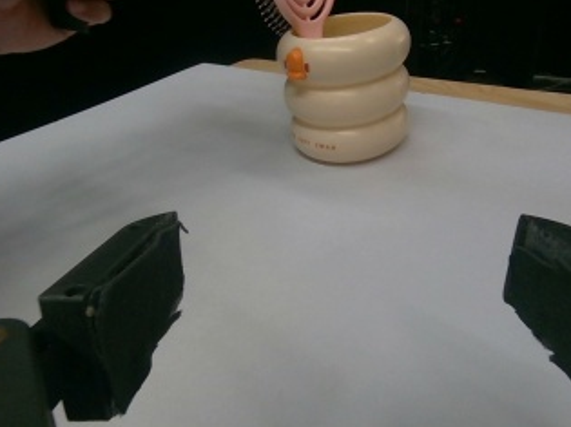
How do the spot at column 174, row 149 and the spot at column 107, row 216 compare, which is closer to the camera?
(A) the spot at column 107, row 216 (B) the spot at column 174, row 149
(A) the spot at column 107, row 216

Along the camera's depth axis, how much farther is the spot at column 227, row 292 than the spot at column 115, row 337?
(A) 112 mm (B) 164 mm
(B) 164 mm

Camera-to-spot at column 439, row 142 range?
(A) 329 mm (B) 924 mm (C) 196 mm (D) 551 mm
(A) 329 mm

What's the range from the camera to the spot at column 9, row 94?
(A) 601 mm (B) 1034 mm (C) 3064 mm (D) 1780 mm
(A) 601 mm

Looking at this photo, what's the depth of the spot at column 252, row 321?
(A) 210 mm (B) 363 mm
(A) 210 mm

